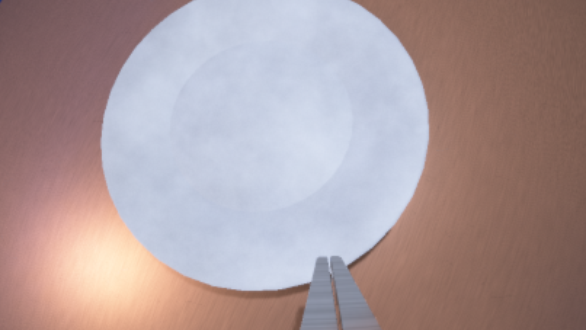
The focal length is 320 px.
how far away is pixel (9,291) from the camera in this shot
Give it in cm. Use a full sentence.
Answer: The range from the camera to pixel (9,291) is 21.1 centimetres.
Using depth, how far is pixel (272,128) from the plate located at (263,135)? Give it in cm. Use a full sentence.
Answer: Taking depth into account, pixel (272,128) and the plate located at (263,135) are 0.8 centimetres apart.
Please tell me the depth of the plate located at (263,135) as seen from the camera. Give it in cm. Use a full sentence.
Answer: The camera is separated from the plate located at (263,135) by 22.8 centimetres.
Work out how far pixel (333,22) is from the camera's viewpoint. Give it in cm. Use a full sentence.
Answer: The range from the camera to pixel (333,22) is 23.8 centimetres.
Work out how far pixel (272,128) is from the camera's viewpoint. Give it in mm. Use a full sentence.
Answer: In this image, the depth of pixel (272,128) is roughly 229 millimetres.
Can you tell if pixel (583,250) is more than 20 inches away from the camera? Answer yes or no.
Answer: No.
